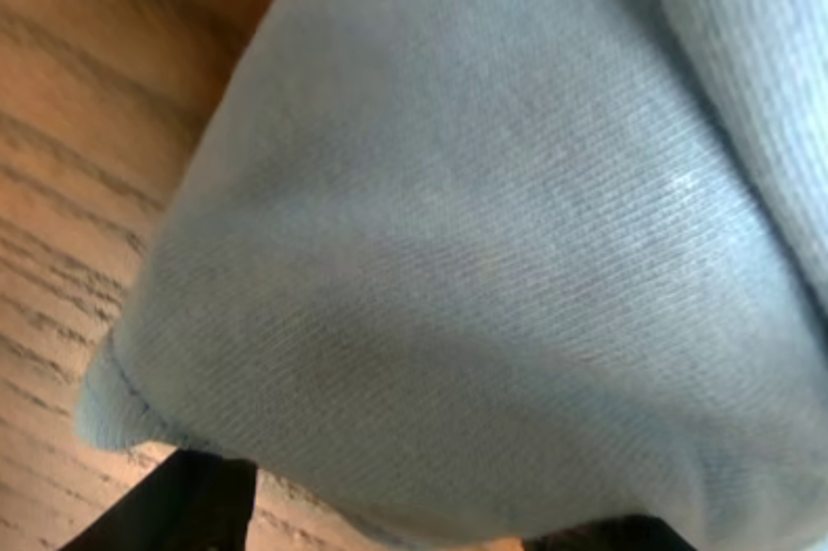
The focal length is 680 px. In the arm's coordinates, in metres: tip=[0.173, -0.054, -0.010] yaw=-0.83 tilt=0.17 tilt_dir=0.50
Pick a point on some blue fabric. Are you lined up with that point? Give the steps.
Blue fabric: at (596, 260)
Spot straight below the gripper: (383, 450)
Error right in the image ~ 0.022 m
Error up in the image ~ 0.034 m
Image right, in the arm's axes = (cos(yaw), sin(yaw)) = (cos(-0.83), sin(-0.83)) = (0.675, -0.738)
Image up, in the arm's axes = (-sin(yaw), cos(yaw)) = (0.738, 0.675)
Move = error right * image right + error up * image up = 0.022 * (0.675, -0.738) + 0.034 * (0.738, 0.675) = (0.040, 0.007) m
Target = tip + move = (0.173, -0.054) + (0.040, 0.007) = (0.213, -0.047) m
Distance to move = sqrt(0.040**2 + 0.007**2) = 0.041 m
Lined up (within 0.02 m)? 0.041 >= 0.02, so no
